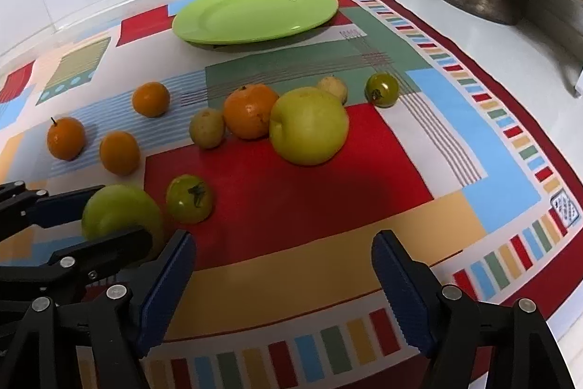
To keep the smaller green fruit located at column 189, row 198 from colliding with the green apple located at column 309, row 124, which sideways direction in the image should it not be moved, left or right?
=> right
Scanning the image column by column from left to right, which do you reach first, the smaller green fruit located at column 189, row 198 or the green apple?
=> the smaller green fruit
